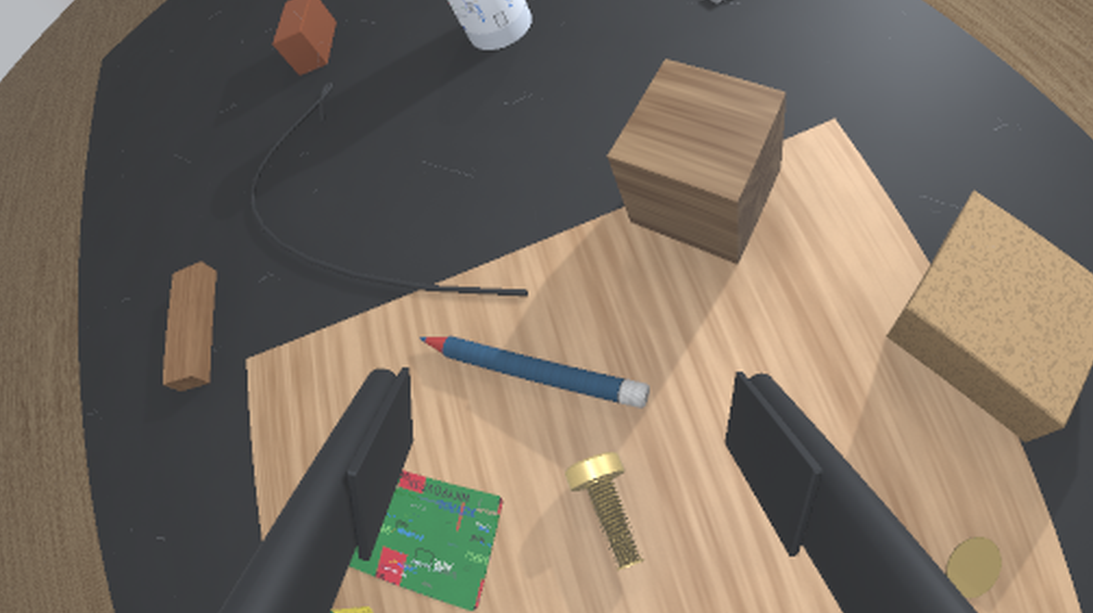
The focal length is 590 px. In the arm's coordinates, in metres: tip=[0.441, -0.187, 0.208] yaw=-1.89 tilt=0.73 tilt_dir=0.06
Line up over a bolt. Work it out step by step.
Bolt: pixel (605, 503)
Going straight down, the gripper lands at: (648, 466)
Error right in the image ≈ -0.016 m
Error up in the image ≈ -0.016 m
Image right, in the arm's axes = (cos(yaw), sin(yaw)) = (cos(-1.89), sin(-1.89)) = (-0.314, -0.949)
Image up, in the arm's axes = (-sin(yaw), cos(yaw)) = (0.949, -0.314)
Move = error right * image right + error up * image up = -0.016 * (-0.314, -0.949) + (-0.016) * (0.949, -0.314) = (-0.010, 0.020) m
Goal = tip + move = (0.441, -0.187) + (-0.010, 0.020) = (0.431, -0.167) m
Distance to move = sqrt((-0.010)^2 + 0.020^2) = 0.022 m
Lined up before moving (within 0.02 m)? 0.022 >= 0.02, so no
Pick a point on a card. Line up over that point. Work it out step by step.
Card: pixel (435, 540)
Going straight down, the gripper lands at: (648, 466)
Error right in the image ≈ -0.094 m
Error up in the image ≈ -0.033 m
Image right, in the arm's axes = (cos(yaw), sin(yaw)) = (cos(-1.89), sin(-1.89)) = (-0.314, -0.949)
Image up, in the arm's axes = (-sin(yaw), cos(yaw)) = (0.949, -0.314)
Move = error right * image right + error up * image up = -0.094 * (-0.314, -0.949) + (-0.033) * (0.949, -0.314) = (-0.002, 0.100) m
Goal = tip + move = (0.441, -0.187) + (-0.002, 0.100) = (0.439, -0.087) m
Distance to move = sqrt((-0.002)^2 + 0.100^2) = 0.100 m
Lined up before moving (within 0.02 m)? 0.100 >= 0.02, so no
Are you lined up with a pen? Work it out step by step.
Pen: pixel (542, 370)
Going straight down, the gripper lands at: (648, 466)
Error right in the image ≈ -0.043 m
Error up in the image ≈ 0.042 m
Image right, in the arm's axes = (cos(yaw), sin(yaw)) = (cos(-1.89), sin(-1.89)) = (-0.314, -0.949)
Image up, in the arm's axes = (-sin(yaw), cos(yaw)) = (0.949, -0.314)
Move = error right * image right + error up * image up = -0.043 * (-0.314, -0.949) + 0.042 * (0.949, -0.314) = (0.053, 0.028) m
Goal = tip + move = (0.441, -0.187) + (0.053, 0.028) = (0.494, -0.159) m
Distance to move = sqrt(0.053^2 + 0.028^2) = 0.060 m
Lined up (within 0.02 m)? 0.060 >= 0.02, so no
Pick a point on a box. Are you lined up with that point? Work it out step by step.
Box: pixel (1007, 320)
Going straight down, the gripper lands at: (648, 466)
Error right in the image ≈ 0.147 m
Error up in the image ≈ 0.030 m
Image right, in the arm's axes = (cos(yaw), sin(yaw)) = (cos(-1.89), sin(-1.89)) = (-0.314, -0.949)
Image up, in the arm's axes = (-sin(yaw), cos(yaw)) = (0.949, -0.314)
Move = error right * image right + error up * image up = 0.147 * (-0.314, -0.949) + 0.030 * (0.949, -0.314) = (-0.018, -0.149) m
Goal = tip + move = (0.441, -0.187) + (-0.018, -0.149) = (0.423, -0.336) m
Distance to move = sqrt((-0.018)^2 + (-0.149)^2) = 0.150 m
Lined up (within 0.02 m)? 0.150 >= 0.02, so no
